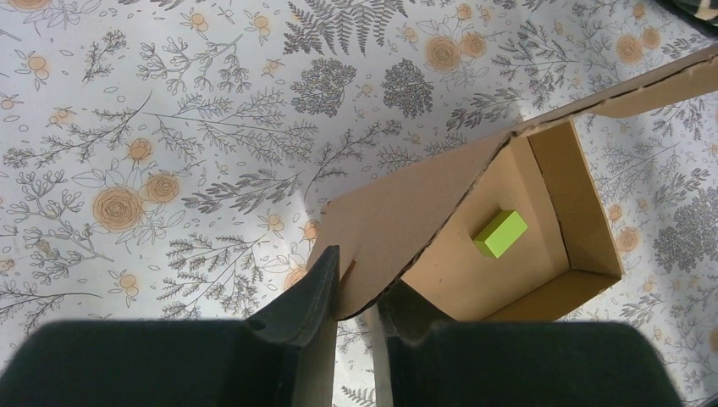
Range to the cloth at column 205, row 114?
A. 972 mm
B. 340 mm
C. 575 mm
B

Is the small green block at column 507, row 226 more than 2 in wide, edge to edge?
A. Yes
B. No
B

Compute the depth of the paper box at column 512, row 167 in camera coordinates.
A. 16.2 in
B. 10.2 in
A

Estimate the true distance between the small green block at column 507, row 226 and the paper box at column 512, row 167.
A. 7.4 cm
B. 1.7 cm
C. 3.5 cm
A

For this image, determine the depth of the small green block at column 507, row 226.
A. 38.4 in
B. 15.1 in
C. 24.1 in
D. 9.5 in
B

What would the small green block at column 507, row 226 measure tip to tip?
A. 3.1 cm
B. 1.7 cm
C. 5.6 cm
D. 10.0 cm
C

